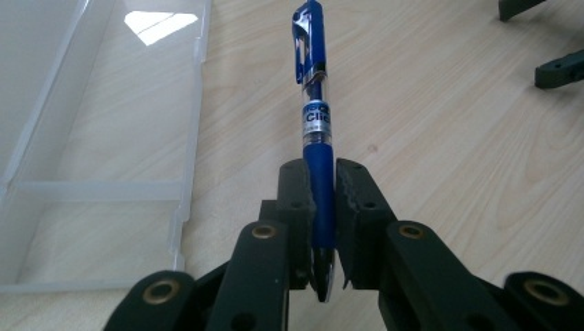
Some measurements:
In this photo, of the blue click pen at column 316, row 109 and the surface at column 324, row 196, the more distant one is the blue click pen at column 316, row 109.
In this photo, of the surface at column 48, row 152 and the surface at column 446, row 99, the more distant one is the surface at column 446, row 99.
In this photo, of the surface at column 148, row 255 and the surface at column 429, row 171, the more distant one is the surface at column 429, row 171.
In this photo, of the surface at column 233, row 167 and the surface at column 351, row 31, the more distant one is the surface at column 351, row 31.
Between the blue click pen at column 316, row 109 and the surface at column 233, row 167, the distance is 65 millimetres.
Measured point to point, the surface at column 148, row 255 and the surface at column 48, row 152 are 80 millimetres apart.
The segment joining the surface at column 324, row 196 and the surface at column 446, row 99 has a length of 158 millimetres.
